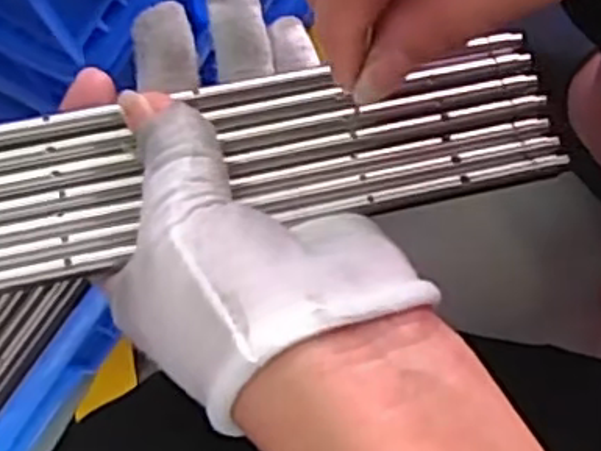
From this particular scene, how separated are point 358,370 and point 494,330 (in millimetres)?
477

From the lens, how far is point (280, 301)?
0.22 m

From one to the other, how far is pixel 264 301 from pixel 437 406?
53 mm

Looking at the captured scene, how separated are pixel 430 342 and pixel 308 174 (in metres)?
0.08

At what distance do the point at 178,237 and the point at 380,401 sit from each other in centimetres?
6.8

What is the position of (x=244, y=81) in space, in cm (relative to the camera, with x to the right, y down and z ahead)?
(-1.9, -4.8, 29.2)

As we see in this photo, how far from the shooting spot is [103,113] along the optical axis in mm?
281

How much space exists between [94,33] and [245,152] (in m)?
0.16

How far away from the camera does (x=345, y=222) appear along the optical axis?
27.1cm

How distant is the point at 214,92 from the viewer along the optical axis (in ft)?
0.95

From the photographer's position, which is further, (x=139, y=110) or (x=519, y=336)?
(x=519, y=336)

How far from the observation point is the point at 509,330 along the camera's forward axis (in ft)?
2.23

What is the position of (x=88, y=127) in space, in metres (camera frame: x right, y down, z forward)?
(-0.068, -0.031, 0.281)

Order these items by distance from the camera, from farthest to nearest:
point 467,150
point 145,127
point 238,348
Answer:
point 467,150
point 145,127
point 238,348

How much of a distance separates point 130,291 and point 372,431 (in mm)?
83

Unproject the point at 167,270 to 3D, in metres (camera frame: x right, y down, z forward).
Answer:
(-0.036, 0.012, 0.237)

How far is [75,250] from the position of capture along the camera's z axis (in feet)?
0.88

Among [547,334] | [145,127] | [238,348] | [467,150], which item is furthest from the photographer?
[547,334]

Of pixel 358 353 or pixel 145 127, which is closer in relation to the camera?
pixel 358 353

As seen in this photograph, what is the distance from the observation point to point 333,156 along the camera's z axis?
291 mm

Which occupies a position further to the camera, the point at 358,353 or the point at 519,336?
the point at 519,336

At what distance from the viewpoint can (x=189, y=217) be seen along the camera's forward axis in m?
0.24

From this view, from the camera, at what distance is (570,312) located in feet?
2.24
